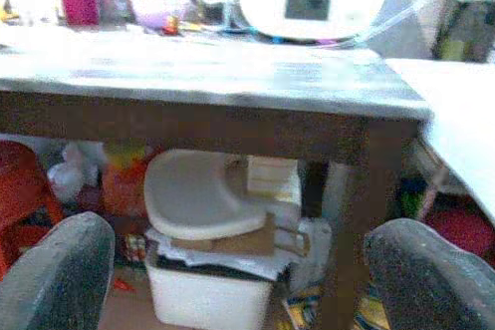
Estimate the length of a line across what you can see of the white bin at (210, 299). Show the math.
True size ≈ 29.6 cm
Edges: (150, 280), (264, 317)
Size in pixels = √((264 - 150)² + (317 - 280)²) = 120 px
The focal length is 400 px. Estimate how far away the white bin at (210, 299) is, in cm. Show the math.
Distance from the camera = focal length × true size / size in pixels = 400 × 29.6 / 120 = 98.7 cm
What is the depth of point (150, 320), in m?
1.08
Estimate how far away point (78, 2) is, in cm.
95.4
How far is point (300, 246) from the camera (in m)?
0.95
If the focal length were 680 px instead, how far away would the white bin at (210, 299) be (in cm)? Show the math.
Distance from the camera = focal length × true size / size in pixels = 680 × 29.6 / 120 = 167.7 cm
